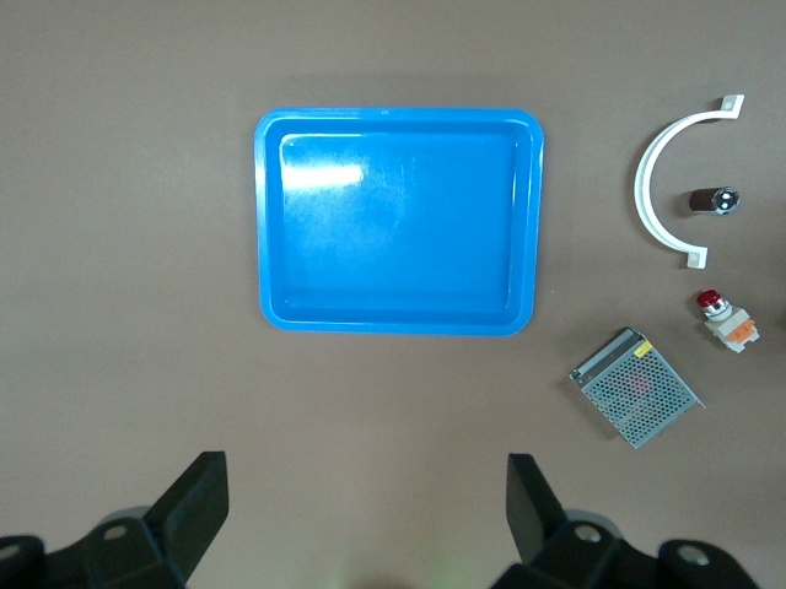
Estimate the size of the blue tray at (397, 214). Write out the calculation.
Physical size ≈ 33.6 cm
Edge pixels: (257, 218), (536, 223)
Apparent size = √((536 − 257)² + (223 − 218)²) = 279 px
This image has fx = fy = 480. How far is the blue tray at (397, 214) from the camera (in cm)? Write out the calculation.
Distance = focal length × physical size / apparent size = 480 × 33.6 / 279 = 57.8 cm
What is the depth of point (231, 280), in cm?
61.4
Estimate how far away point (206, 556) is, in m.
0.697
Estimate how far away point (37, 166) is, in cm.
59.5
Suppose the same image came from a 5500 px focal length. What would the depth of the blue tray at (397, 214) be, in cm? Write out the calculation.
Distance = focal length × physical size / apparent size = 5500 × 33.6 / 279 = 662.4 cm
